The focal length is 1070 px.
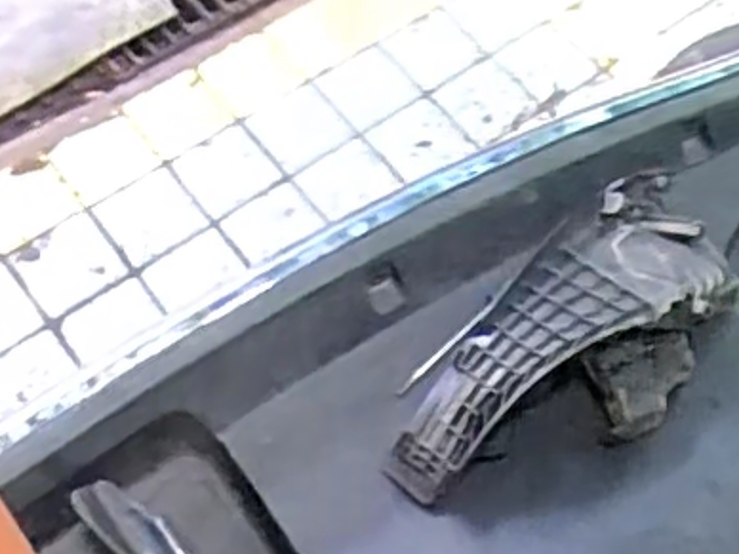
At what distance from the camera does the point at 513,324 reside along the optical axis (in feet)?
1.745

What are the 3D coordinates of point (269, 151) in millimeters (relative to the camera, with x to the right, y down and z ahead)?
(-181, -229, 1955)

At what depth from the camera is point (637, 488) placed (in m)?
0.490

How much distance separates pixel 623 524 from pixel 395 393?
0.127m

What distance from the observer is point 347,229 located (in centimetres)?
55.4

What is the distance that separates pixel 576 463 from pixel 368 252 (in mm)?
147

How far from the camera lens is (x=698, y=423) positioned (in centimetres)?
50.5

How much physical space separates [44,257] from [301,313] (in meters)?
1.500

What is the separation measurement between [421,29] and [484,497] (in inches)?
60.31

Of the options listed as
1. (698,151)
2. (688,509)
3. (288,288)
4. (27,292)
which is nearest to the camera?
(688,509)

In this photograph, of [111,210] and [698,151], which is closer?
[698,151]

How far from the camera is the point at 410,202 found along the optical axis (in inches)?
22.27

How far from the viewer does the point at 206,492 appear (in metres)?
0.542

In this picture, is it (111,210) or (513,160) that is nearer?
(513,160)

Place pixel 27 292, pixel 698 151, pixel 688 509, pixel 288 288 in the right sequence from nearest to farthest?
pixel 688 509
pixel 288 288
pixel 698 151
pixel 27 292

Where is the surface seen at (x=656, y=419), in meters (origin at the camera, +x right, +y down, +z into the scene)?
(0.136, 0.068, 0.504)

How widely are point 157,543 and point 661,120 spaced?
13.68 inches

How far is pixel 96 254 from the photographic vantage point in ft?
6.201

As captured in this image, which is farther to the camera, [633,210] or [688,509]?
[633,210]

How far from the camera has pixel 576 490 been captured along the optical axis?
1.634 ft

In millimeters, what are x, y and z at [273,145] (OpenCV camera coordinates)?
(-173, -237, 1941)

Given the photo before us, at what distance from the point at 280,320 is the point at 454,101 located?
143.5cm

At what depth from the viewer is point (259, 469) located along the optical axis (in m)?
0.526
